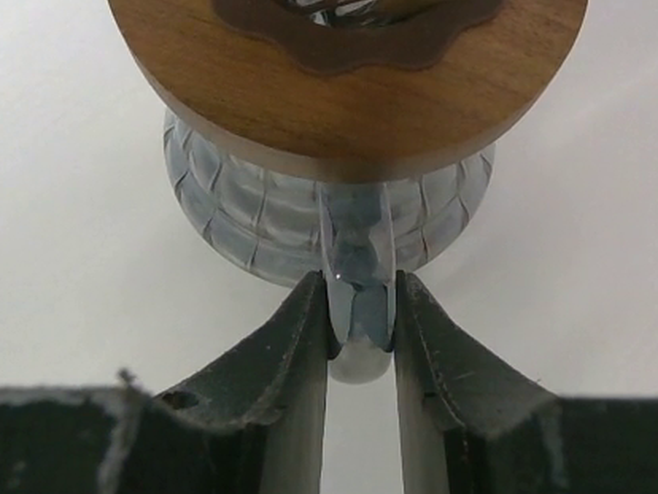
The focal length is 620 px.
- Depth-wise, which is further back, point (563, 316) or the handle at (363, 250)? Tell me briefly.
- It would be point (563, 316).
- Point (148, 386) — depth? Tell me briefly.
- The camera is 0.205 meters from point (148, 386).
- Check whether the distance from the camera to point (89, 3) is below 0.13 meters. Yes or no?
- No
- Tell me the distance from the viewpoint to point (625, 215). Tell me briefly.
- Roughly 0.224 meters.
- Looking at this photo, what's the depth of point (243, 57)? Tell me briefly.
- It's roughly 0.119 meters from the lens.
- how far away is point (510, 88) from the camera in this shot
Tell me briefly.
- I'd say 0.118 meters.
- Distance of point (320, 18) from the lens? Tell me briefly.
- I'd estimate 0.120 meters.
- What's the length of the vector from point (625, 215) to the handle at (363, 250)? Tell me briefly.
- Roughly 0.136 meters.
